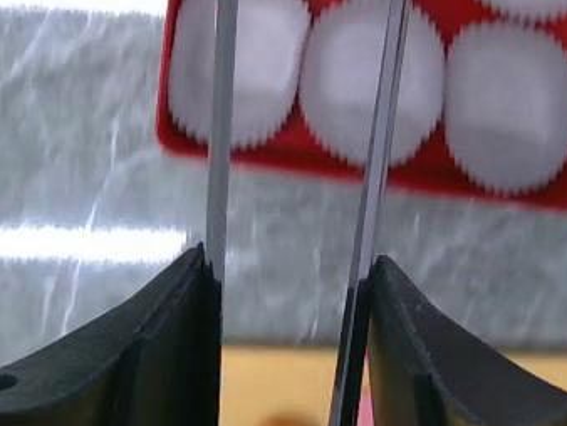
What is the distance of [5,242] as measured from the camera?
14.21 inches

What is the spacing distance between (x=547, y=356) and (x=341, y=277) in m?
0.13

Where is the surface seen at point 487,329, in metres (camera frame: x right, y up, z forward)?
(0.119, -0.068, 0.378)

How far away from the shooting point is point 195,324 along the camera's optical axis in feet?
0.39

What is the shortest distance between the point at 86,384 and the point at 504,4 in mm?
285

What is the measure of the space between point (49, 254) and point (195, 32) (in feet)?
0.48

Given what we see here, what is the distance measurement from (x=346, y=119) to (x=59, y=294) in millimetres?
184

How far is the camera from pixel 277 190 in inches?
13.93

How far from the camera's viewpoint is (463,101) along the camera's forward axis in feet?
1.05

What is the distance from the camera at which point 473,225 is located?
14.19 inches

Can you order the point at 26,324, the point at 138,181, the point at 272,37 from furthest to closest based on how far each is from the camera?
the point at 26,324 → the point at 138,181 → the point at 272,37

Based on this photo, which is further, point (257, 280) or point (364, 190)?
point (257, 280)

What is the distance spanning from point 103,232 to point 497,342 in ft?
0.76

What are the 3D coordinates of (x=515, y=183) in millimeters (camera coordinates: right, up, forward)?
(114, 14, 316)

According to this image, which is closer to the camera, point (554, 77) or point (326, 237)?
point (554, 77)

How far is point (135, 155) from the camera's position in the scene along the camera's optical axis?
1.142 feet

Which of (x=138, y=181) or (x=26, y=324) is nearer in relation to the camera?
(x=138, y=181)

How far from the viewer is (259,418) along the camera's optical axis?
1.276 ft

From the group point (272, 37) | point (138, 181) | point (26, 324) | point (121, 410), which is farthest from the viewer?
point (26, 324)

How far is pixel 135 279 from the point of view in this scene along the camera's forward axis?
0.37 metres

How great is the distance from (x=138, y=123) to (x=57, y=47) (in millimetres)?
54

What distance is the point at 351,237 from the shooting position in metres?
0.36

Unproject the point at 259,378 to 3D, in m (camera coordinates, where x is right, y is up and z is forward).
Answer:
(-0.014, -0.095, 0.382)
